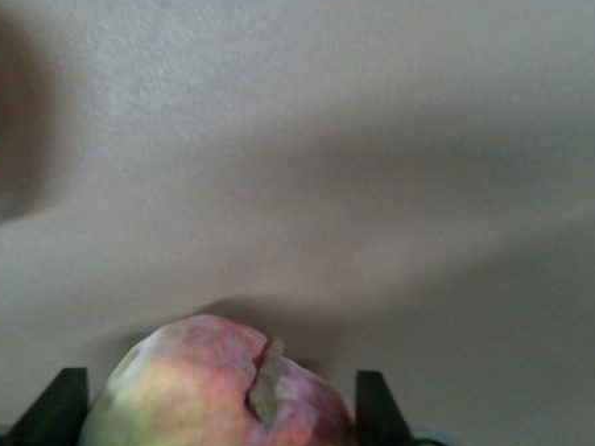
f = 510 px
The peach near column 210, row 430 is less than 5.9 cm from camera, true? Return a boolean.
false
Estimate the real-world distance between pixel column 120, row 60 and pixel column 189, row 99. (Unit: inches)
1.0 in
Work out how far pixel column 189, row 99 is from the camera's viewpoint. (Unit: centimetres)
15.7 cm
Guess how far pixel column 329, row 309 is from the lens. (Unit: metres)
0.171 m
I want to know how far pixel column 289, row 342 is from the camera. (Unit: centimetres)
17.4 cm
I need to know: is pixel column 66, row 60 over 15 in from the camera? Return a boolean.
false
